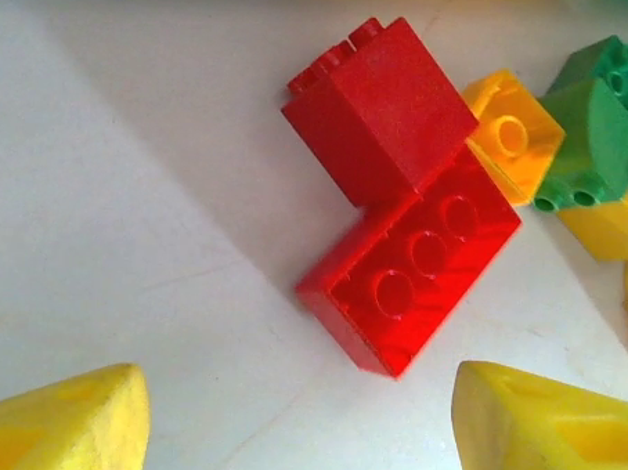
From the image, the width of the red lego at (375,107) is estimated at 0.042 m.
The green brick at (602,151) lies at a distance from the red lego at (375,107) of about 0.085 m.
